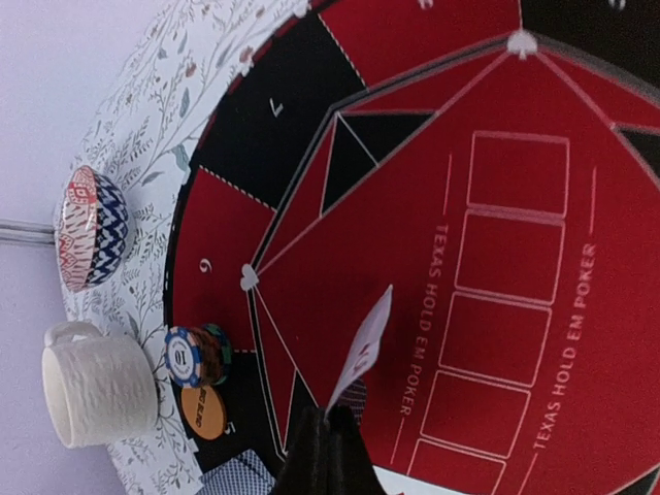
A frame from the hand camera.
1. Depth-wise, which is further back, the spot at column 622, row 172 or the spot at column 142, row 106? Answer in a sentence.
Ranking the spot at column 622, row 172 and the spot at column 142, row 106 by depth, the farther comes out as the spot at column 142, row 106.
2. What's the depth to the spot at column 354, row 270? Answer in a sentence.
The spot at column 354, row 270 lies at roughly 0.176 meters from the camera.
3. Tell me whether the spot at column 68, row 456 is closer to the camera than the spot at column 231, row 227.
no
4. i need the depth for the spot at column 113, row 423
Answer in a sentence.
The distance between the lens and the spot at column 113, row 423 is 0.224 meters.
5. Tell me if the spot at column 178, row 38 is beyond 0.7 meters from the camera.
no
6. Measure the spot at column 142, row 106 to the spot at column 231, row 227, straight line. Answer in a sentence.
The estimated distance from the spot at column 231, row 227 to the spot at column 142, row 106 is 0.214 meters.
